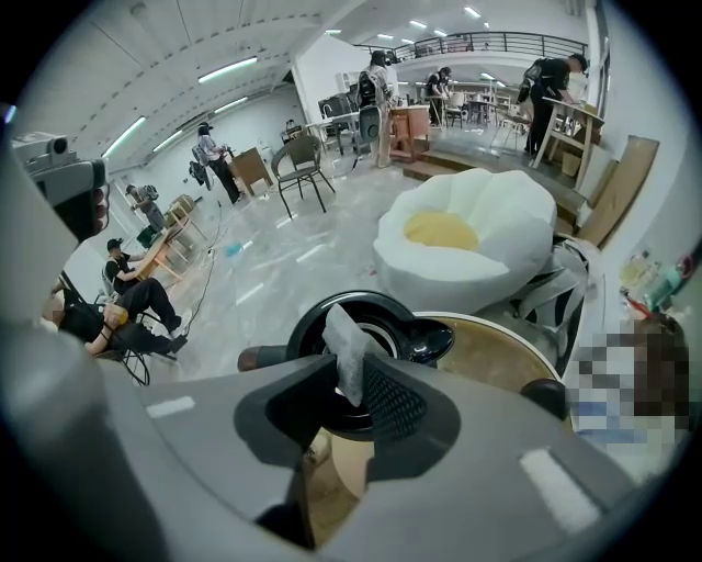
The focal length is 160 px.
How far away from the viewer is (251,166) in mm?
2384

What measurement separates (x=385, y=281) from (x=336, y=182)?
178.8 cm

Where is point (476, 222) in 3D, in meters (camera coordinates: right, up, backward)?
(0.650, 0.271, -0.722)

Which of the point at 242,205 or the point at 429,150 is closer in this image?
the point at 429,150

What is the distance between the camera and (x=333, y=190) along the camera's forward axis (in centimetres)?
184.0

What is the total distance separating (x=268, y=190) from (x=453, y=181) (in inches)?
113.59

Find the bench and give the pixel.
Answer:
(488, 357)

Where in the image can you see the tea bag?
[349,351]

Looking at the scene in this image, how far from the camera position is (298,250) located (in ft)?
4.17

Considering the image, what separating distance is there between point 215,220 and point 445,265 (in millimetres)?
3465

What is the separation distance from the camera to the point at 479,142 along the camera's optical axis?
164.7 centimetres

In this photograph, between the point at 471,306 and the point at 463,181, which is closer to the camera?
the point at 471,306

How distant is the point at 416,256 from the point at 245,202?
10.098ft

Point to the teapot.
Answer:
[423, 339]

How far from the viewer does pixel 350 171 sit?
2201mm

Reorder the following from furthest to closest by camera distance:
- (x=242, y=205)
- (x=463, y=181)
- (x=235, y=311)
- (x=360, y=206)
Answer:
(x=242, y=205)
(x=360, y=206)
(x=235, y=311)
(x=463, y=181)

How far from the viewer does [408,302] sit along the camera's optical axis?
27.13 inches

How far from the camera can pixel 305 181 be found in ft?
7.71

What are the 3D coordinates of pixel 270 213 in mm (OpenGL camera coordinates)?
(-1005, 759, -1885)

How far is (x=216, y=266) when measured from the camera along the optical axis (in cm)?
143.9
